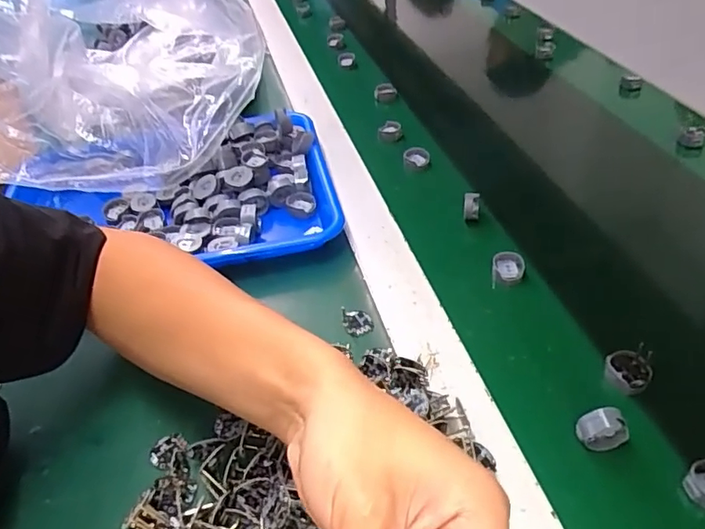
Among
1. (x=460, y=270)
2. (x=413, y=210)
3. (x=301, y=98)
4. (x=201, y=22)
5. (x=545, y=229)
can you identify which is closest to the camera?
(x=460, y=270)

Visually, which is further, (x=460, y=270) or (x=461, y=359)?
(x=460, y=270)

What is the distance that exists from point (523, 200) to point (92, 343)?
86.9 cm

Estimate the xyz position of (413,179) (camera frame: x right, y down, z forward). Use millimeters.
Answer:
(68, -94, 608)

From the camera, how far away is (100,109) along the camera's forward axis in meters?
0.596

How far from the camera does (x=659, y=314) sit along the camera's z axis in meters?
0.828

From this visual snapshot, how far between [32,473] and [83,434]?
36 millimetres

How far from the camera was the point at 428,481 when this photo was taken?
20.3 cm

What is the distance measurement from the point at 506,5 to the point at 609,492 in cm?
81.8

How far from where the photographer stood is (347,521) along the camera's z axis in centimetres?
19.5

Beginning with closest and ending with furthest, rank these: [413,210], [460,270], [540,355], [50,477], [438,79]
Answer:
[50,477]
[540,355]
[460,270]
[413,210]
[438,79]

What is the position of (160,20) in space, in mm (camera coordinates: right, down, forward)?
(-231, -293, 658)

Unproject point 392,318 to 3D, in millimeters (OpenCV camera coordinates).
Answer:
(32, 43, 436)

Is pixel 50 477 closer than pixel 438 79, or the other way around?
pixel 50 477

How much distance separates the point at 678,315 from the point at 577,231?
20.6cm

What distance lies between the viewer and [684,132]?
0.586m

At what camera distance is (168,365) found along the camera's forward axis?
0.320m

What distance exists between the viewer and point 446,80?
1390mm

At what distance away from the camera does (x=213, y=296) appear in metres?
0.321

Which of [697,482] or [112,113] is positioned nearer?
[697,482]

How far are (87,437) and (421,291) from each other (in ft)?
0.883

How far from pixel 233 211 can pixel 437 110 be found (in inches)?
39.01

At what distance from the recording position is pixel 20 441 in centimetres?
37.7
